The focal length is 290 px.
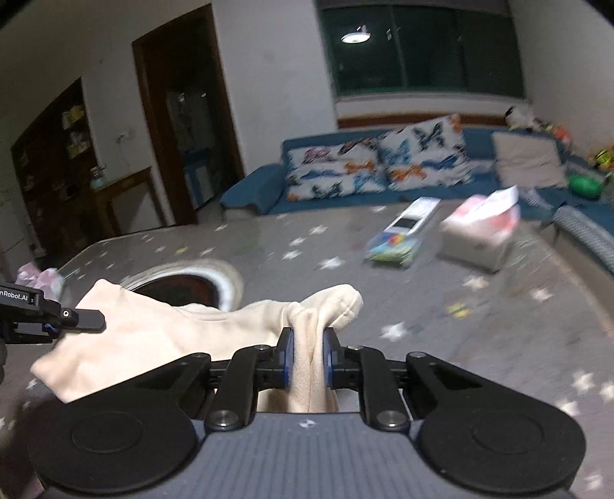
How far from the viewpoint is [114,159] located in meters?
2.262

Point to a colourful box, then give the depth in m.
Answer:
(403, 234), 0.401 m

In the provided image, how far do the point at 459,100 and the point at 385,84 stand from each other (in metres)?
0.720

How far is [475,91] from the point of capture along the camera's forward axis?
2058mm

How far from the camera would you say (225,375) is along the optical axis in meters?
0.076

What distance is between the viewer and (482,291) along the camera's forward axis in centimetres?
28.1

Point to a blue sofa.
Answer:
(409, 194)

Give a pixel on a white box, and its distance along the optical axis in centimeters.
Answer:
(480,234), 30.0 centimeters

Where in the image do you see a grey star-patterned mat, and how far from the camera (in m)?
[345,276], 0.359 m

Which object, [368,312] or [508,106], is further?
[508,106]

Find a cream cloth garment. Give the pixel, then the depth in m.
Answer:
[161,338], 0.169 m

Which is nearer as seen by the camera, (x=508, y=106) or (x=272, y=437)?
(x=272, y=437)

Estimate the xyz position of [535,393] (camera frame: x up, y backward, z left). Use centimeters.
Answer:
(-10.3, -15.7, -18.4)

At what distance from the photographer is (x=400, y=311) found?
0.934 feet

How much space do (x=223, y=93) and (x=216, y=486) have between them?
2.398m

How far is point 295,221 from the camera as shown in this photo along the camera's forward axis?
55.3 centimetres

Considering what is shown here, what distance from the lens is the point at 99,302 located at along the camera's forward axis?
0.701 feet

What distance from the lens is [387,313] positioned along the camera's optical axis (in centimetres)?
28.5

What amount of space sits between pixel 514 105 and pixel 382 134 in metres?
1.616

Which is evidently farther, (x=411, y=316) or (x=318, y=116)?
(x=318, y=116)

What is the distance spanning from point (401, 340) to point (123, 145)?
298.6 centimetres

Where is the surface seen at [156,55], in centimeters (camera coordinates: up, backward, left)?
(204.1, -190.3, 145.7)
